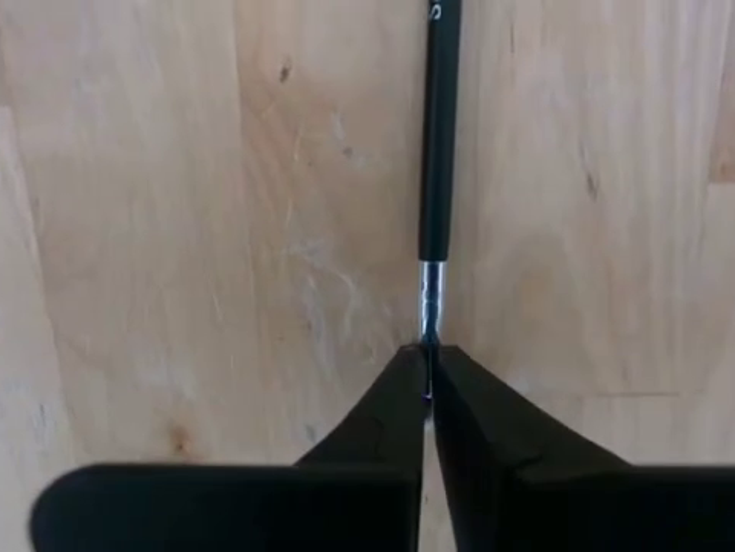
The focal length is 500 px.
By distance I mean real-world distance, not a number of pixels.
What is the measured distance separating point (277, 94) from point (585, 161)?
0.145 feet

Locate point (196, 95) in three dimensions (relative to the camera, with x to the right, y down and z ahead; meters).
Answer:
(-0.023, -0.025, 0.067)

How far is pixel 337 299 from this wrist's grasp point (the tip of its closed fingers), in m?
0.04

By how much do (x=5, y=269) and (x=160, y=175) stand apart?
30 millimetres

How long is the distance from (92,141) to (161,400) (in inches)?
1.67

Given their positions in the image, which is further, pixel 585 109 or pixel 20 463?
pixel 20 463

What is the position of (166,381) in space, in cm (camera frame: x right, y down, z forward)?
(-3.4, 1.7, 8.2)

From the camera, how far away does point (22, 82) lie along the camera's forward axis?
6.7 cm

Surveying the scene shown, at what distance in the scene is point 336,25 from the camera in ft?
0.21

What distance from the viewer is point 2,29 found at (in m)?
0.07

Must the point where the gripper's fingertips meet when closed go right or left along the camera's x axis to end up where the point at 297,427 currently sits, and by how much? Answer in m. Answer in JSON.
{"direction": "left", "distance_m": 0.024}

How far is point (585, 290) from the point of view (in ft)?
0.25

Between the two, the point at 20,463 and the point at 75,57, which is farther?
the point at 20,463

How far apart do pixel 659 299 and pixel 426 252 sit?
1.47 inches

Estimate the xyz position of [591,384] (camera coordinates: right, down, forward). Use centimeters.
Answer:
(3.7, 1.8, 8.1)

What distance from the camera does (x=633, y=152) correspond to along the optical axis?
6.8 cm

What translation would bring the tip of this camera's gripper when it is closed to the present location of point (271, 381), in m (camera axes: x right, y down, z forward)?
(-0.028, -0.001, -0.027)

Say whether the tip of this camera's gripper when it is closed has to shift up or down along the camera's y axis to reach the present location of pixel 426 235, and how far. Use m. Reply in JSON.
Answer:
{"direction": "up", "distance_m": 0.025}

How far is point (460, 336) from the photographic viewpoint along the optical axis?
0.257ft

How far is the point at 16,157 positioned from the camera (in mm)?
71

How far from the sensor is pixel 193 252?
0.07 metres

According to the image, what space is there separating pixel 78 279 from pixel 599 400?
0.285ft

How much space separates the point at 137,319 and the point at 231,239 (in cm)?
2.1

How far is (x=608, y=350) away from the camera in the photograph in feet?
0.26
